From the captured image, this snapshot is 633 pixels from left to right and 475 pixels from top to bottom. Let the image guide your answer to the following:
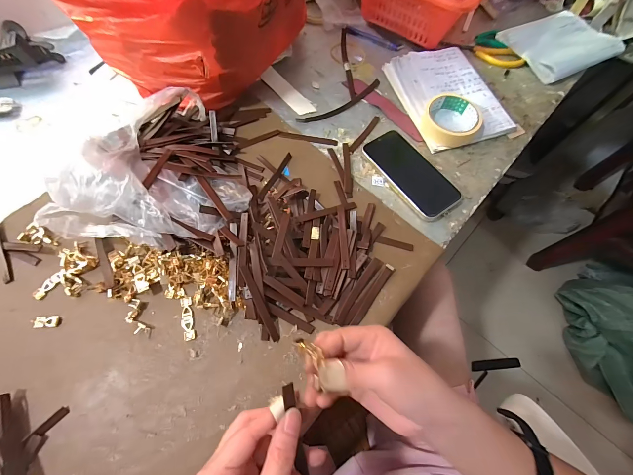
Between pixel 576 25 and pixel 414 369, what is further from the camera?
pixel 576 25

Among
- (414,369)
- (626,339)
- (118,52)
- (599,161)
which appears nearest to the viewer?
(414,369)

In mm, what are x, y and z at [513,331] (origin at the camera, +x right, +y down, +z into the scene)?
(750, 358, 1113)

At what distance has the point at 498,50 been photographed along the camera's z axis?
0.585m

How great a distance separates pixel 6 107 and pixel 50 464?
0.528 meters

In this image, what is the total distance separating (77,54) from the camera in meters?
0.540

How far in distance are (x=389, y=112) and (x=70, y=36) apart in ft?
2.026

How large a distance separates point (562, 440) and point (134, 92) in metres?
0.846

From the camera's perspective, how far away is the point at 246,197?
385mm

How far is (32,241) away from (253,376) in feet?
1.102

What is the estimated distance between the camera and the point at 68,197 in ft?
0.977

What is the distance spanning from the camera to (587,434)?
0.975 meters

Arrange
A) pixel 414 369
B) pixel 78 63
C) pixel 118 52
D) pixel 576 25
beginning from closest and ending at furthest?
1. pixel 414 369
2. pixel 118 52
3. pixel 78 63
4. pixel 576 25

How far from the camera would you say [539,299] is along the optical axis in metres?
1.106

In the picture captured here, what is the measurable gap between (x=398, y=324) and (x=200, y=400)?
1.312 feet

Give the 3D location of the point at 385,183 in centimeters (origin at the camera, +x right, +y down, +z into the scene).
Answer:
(10.5, -8.2, 44.6)

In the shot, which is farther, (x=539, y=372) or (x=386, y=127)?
(x=539, y=372)

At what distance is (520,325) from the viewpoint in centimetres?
110.3

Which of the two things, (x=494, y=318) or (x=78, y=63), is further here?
(x=494, y=318)

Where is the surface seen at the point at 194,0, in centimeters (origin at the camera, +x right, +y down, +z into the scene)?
(-14.8, -28.7, 35.4)

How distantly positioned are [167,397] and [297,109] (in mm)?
452

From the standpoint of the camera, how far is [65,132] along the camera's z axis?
0.469 m

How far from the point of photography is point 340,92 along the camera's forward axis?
0.526 m
